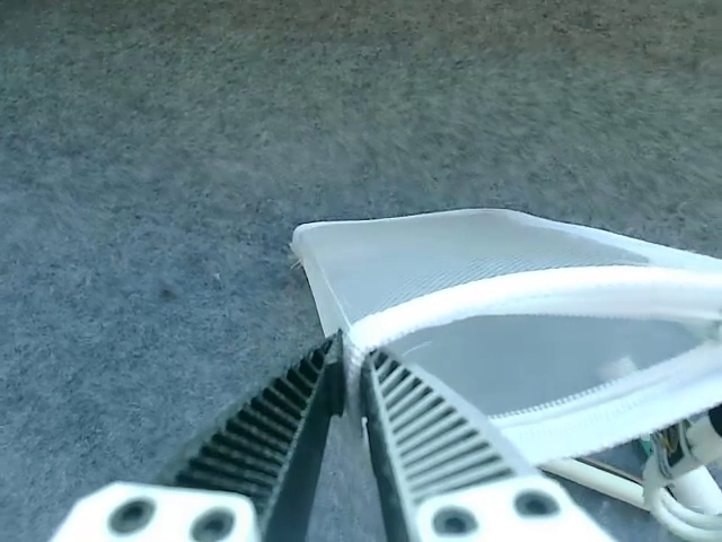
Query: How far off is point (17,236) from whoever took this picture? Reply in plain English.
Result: Estimated at 0.362 m.
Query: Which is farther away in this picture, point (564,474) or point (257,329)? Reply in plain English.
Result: Point (257,329) is further away.
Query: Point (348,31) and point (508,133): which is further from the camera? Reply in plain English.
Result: Point (348,31) sits farther back.
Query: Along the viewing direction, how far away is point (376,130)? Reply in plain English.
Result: Roughly 0.372 m from the viewpoint.
